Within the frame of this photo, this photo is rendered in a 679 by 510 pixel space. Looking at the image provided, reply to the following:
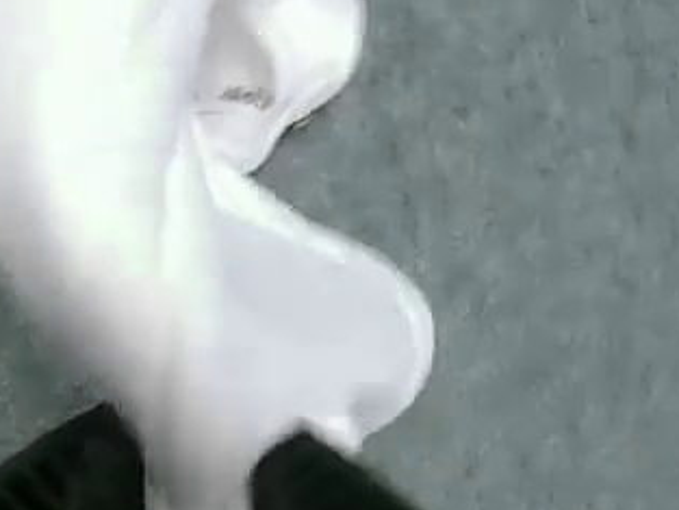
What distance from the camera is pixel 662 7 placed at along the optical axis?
38.2 centimetres

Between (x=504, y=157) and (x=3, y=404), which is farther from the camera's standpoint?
(x=504, y=157)

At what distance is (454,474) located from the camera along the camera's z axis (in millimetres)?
340

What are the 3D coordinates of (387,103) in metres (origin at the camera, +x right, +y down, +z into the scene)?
(0.014, -0.046, 0.308)

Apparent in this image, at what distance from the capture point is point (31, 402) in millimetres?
242

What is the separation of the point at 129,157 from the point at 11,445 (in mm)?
131

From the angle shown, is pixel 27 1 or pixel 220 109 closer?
pixel 27 1

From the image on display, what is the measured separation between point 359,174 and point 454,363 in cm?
7.6

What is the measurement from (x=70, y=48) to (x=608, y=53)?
0.887 feet

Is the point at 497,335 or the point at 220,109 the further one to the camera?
the point at 497,335

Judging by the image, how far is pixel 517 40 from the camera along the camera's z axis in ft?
1.112

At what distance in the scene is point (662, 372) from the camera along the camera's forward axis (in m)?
0.406

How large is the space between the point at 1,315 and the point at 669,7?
27.2 cm

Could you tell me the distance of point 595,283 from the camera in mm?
375

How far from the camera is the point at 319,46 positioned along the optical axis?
0.261 m

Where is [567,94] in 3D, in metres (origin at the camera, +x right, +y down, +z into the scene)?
(0.077, -0.055, 0.356)

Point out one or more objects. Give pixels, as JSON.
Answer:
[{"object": "white shirt", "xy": [72, 120]}]

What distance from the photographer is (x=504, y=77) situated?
337 mm
